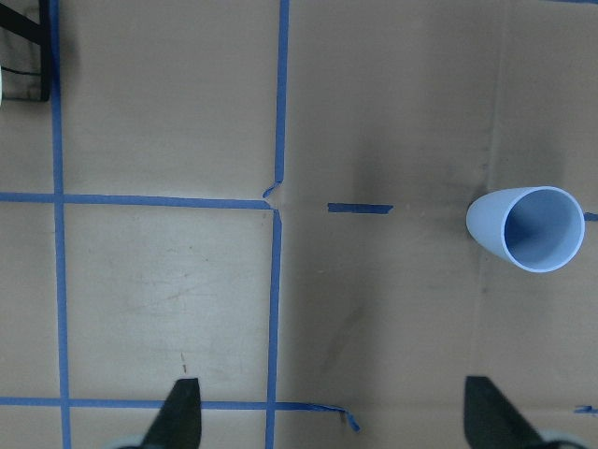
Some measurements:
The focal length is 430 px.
Input: I need the actual distance from the spot at (x=327, y=166) to the spot at (x=234, y=238), not the on-screen one. Answer in cm.
Output: 13.1 cm
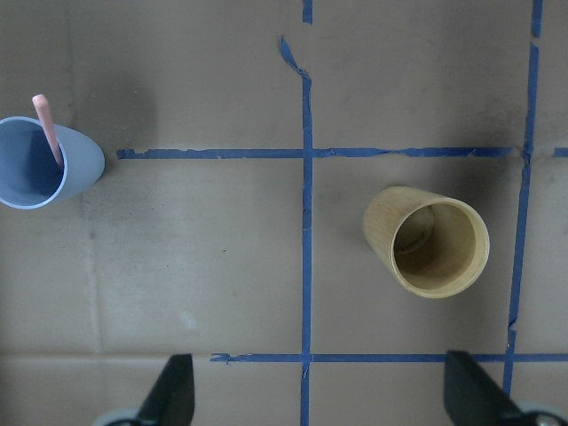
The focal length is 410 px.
Input: I need the actual distance from the spot at (x=338, y=183) to the spot at (x=375, y=35), not the on-screen one. Answer in cm.
Output: 15.9 cm
